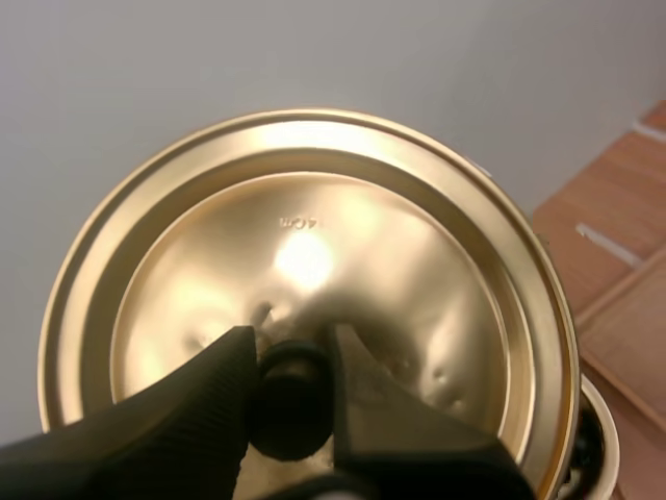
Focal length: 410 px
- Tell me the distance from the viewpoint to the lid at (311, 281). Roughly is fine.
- Roughly 14 cm.
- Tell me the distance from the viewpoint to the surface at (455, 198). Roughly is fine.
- Roughly 13 cm.
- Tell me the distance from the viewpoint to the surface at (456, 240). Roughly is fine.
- Roughly 13 cm.
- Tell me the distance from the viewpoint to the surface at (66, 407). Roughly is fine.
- Roughly 13 cm.
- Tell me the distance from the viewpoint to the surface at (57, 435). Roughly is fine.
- Roughly 6 cm.
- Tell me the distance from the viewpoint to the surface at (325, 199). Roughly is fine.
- Roughly 14 cm.
